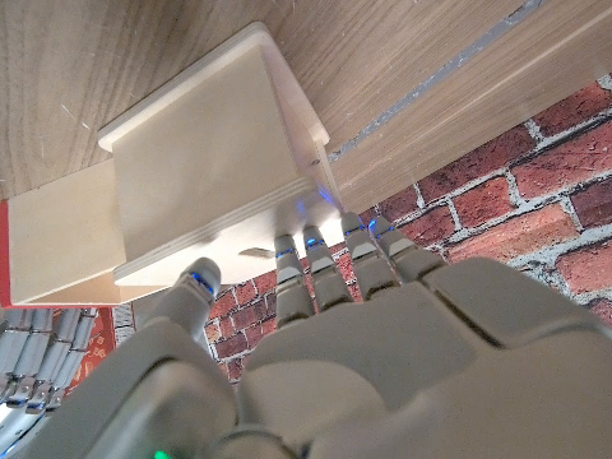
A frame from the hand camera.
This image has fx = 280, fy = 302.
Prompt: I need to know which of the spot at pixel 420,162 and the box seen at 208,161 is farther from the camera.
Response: spot at pixel 420,162

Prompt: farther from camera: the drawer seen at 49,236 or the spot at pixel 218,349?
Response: spot at pixel 218,349

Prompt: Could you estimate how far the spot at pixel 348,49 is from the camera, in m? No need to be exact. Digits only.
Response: 0.21

